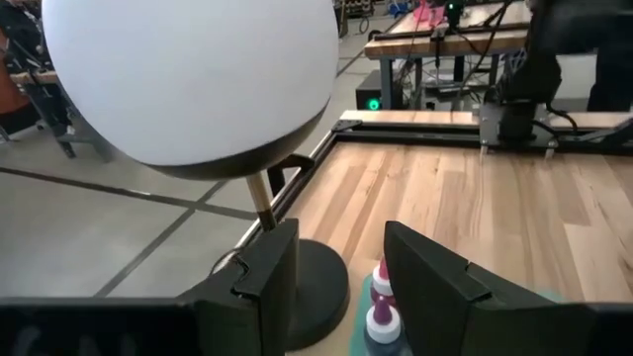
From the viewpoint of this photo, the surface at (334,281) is 39 cm away.
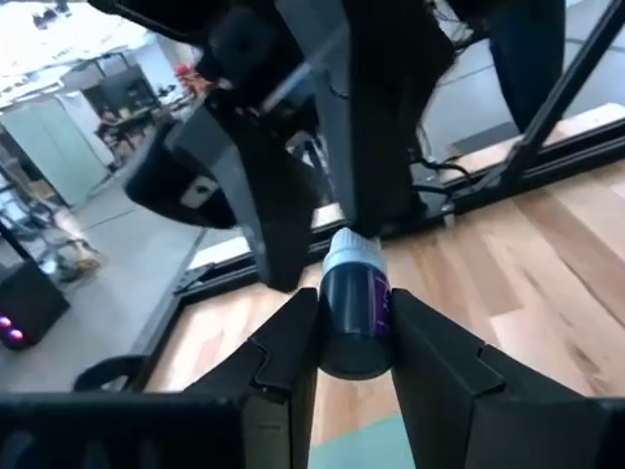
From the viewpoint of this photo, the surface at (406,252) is 55 cm away.
